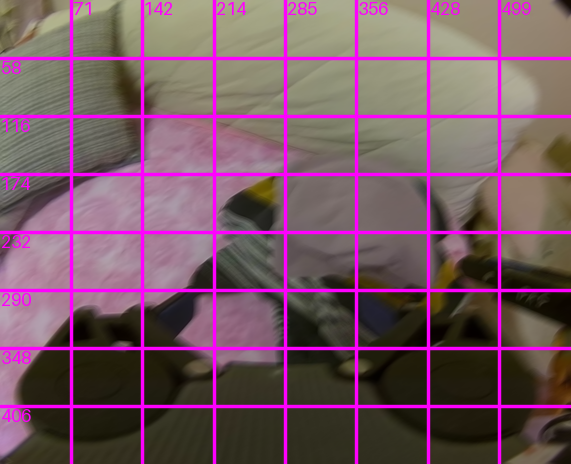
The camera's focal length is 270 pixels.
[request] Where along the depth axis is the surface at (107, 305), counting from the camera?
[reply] 31.7 cm
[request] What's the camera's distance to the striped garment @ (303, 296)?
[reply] 24.7 cm
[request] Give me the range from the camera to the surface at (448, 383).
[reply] 4.7 cm
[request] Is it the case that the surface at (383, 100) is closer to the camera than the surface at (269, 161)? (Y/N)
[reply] Y
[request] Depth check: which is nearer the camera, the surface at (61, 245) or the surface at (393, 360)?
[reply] the surface at (393, 360)
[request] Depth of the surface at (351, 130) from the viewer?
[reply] 36.9 cm
